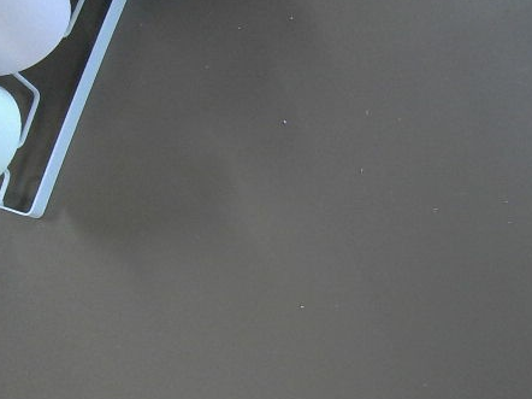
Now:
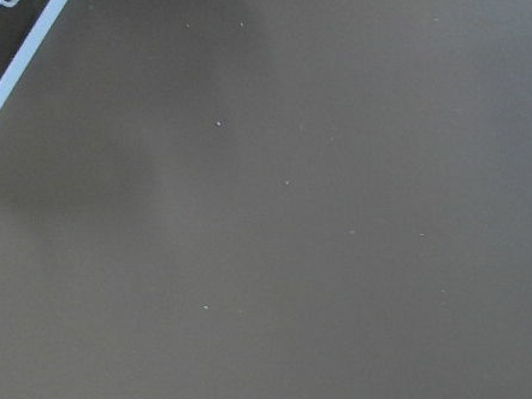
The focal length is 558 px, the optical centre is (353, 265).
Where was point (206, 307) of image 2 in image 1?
[302, 307]
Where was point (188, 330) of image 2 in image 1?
[288, 332]
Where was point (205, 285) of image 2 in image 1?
[297, 284]
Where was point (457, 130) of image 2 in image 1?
[527, 89]
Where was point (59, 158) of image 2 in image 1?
[135, 181]
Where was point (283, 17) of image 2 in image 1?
[332, 4]
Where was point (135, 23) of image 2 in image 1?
[187, 35]
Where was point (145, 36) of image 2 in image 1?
[199, 46]
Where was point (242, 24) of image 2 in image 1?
[292, 18]
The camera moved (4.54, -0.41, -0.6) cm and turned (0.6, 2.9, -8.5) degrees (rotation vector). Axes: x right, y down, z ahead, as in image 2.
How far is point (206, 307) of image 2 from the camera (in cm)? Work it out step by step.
Match in image 1: (302, 307)
Lens distortion: small
With the camera's turn undone = (302, 307) rotated by (-0.6, -2.9, 8.5) degrees = (267, 303)
Shift in x = 267 - 206 = 61 px
Pixels from centre = 267 - 353 = -86 px
Depth = (focal length × move right - pixels from centre × move ahead) / shift = (558 × 4.54 - (-86) × (-0.6)) / 61 = (2533.32 - 51.6) / 61 = 2481.72 / 61 = 40.7 cm
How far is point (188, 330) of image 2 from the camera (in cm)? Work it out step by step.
Match in image 1: (288, 332)
Lens distortion: small
With the camera's turn undone = (288, 332) rotated by (-0.6, -2.9, 8.5) degrees = (249, 326)
Shift in x = 249 - 188 = 61 px
Pixels from centre = 249 - 353 = -104 px
Depth = (focal length × move right - pixels from centre × move ahead) / shift = (558 × 4.54 - (-104) × (-0.6)) / 61 = (2533.32 - 62.4) / 61 = 2470.92 / 61 = 40.5 cm
